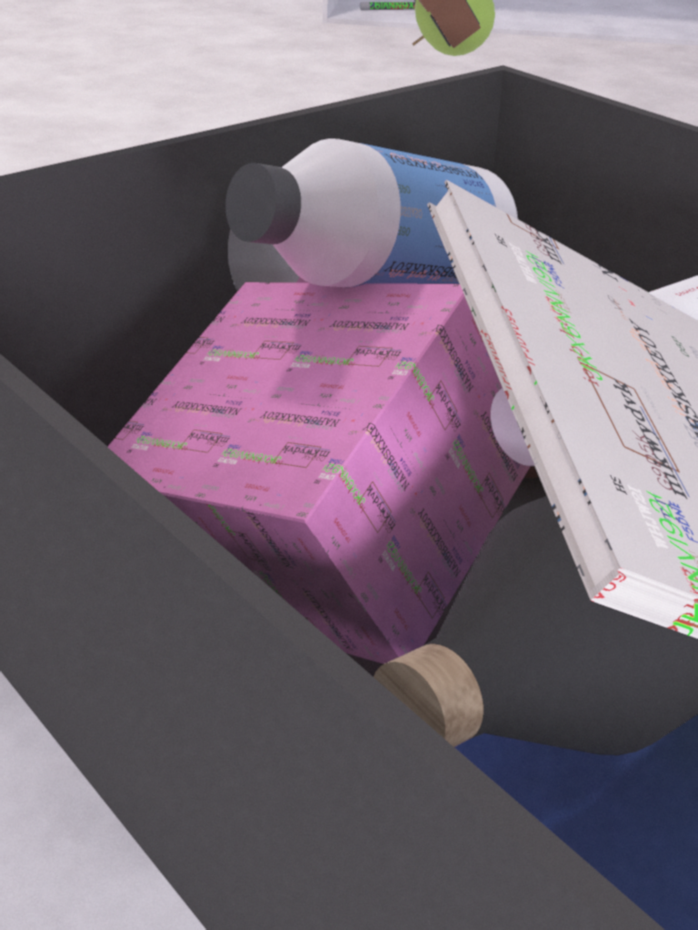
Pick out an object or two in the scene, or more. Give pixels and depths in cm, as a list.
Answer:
- box (336, 450): 40.9 cm

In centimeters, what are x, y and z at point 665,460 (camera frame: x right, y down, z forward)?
(7.8, -0.1, 28.4)

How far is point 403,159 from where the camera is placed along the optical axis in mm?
476

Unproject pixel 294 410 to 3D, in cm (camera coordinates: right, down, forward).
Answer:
(-2.1, -2.1, 43.8)

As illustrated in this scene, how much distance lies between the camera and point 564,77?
1.276 meters

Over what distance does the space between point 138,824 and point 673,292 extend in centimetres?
28.2

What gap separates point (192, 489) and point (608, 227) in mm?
337

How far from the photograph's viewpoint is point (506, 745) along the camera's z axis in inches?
17.64

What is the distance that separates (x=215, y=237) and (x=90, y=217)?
0.075 meters

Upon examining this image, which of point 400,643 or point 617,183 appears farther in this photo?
point 617,183

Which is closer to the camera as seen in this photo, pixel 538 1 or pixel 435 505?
pixel 435 505

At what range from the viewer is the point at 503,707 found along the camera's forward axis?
1.099 ft

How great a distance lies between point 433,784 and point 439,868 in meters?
0.024

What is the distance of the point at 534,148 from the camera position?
677 mm

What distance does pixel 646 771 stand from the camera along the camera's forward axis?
44.8 cm

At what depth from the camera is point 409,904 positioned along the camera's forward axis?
267 mm

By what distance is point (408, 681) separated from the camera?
1.071 ft

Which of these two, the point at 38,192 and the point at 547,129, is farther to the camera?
the point at 547,129
